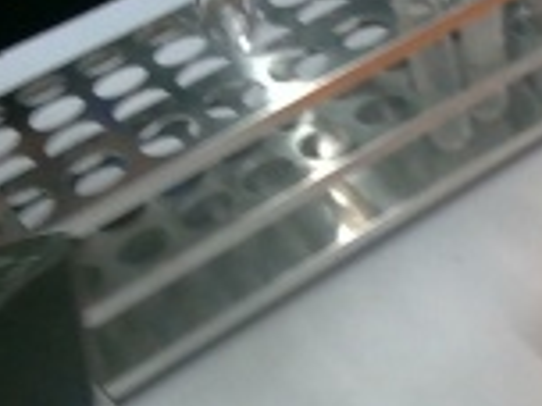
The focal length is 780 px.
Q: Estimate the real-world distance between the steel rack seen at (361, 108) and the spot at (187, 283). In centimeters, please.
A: 8.4
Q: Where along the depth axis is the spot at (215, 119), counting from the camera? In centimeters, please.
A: 24.2
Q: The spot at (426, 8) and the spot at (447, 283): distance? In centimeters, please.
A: 9.1
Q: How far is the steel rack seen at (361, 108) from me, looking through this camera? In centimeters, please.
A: 27.3
